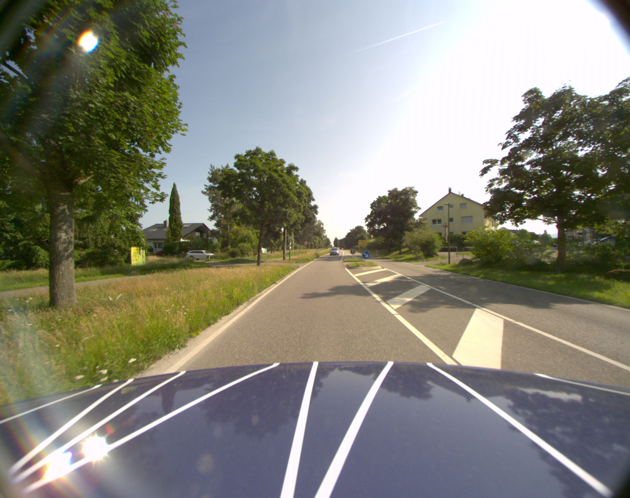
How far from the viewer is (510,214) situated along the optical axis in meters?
12.4

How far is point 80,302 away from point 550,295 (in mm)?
13924

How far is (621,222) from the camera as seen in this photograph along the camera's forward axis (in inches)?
373

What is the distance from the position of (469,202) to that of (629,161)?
35.2 meters

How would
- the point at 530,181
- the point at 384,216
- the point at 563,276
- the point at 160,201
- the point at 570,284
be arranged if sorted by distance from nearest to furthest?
the point at 160,201, the point at 570,284, the point at 530,181, the point at 563,276, the point at 384,216

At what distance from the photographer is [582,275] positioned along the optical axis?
10.1m

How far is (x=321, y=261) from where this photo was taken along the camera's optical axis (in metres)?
26.3

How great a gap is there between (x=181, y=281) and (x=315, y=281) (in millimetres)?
5830

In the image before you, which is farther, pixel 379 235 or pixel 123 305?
pixel 379 235

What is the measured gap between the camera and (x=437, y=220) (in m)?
44.0

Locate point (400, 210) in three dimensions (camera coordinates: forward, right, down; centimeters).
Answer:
(2925, 1110, -538)

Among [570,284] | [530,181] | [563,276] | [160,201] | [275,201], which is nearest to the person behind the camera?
[160,201]

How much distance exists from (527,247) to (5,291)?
2413cm

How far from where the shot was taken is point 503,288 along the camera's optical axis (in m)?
8.77

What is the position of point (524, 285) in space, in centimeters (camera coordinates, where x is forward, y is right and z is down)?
(864, 812, 133)

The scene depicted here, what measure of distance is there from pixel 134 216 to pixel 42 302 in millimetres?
3135

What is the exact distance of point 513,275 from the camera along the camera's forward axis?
442 inches

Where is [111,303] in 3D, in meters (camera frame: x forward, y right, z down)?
(5.95, -5.50, 1.40)

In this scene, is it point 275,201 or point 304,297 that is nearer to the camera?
point 304,297

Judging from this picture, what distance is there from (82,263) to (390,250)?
124 feet

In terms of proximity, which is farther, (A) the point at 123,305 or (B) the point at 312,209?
(B) the point at 312,209

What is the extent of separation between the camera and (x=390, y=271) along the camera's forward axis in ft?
46.0

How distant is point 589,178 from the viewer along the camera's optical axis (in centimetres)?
792
